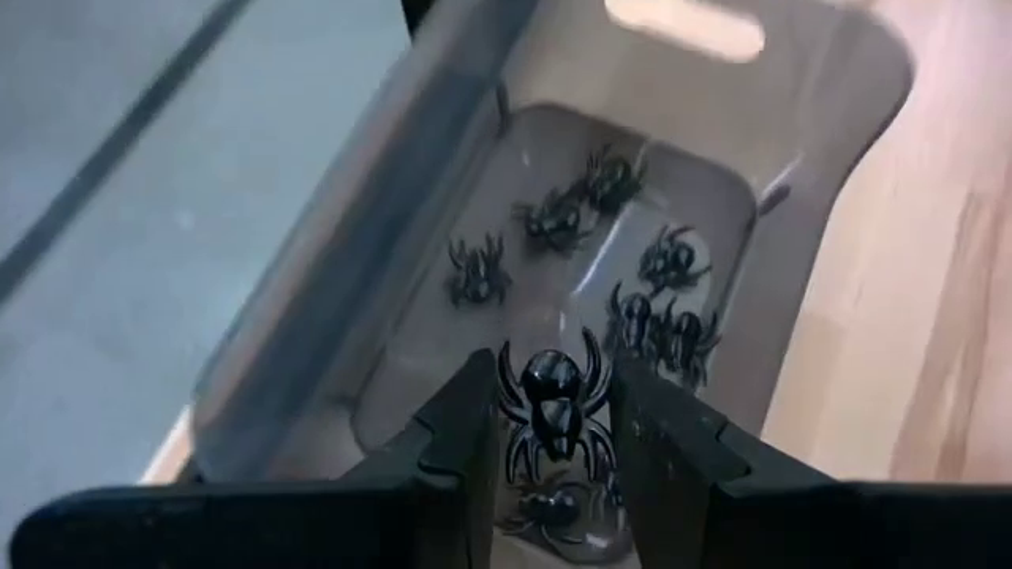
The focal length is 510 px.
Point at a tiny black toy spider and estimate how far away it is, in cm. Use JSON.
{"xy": [666, 261], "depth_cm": 21.3}
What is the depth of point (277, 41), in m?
1.319
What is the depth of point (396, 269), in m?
0.215
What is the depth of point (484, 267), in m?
0.214
